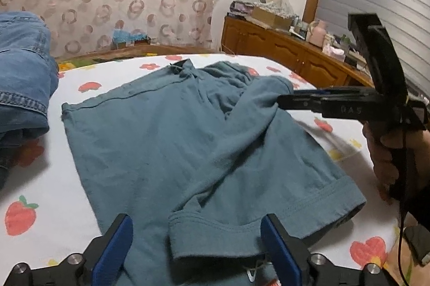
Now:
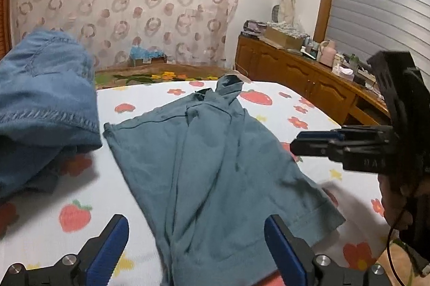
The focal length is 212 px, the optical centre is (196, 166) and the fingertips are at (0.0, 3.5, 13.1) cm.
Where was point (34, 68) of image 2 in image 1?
out of view
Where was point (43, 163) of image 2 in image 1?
out of view
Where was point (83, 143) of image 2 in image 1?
[26, 127]
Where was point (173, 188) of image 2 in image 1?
[130, 176]
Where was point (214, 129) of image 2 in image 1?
[189, 103]
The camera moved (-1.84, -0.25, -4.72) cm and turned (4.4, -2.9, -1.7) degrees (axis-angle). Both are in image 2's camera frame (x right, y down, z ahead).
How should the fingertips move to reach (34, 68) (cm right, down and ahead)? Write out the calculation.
Match in image 1: out of view, so can't triangulate
Depth ≈ 18.9 cm
Right of the camera ≈ -20.7 cm
Down from the camera ≈ -12.5 cm
From the fingertips = (right, down, depth) − fingertips = (-20.7, -12.5, 18.9) − (0.0, 3.5, 13.1) = (-20.7, -16.0, 5.8) cm
Between the fingers? no
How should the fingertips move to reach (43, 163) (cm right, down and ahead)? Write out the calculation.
Match in image 1: out of view, so can't triangulate
Depth ≈ 15.4 cm
Right of the camera ≈ -13.7 cm
Down from the camera ≈ -0.2 cm
From the fingertips = (right, down, depth) − fingertips = (-13.7, -0.2, 15.4) − (0.0, 3.5, 13.1) = (-13.7, -3.7, 2.3) cm
Between the fingers? no
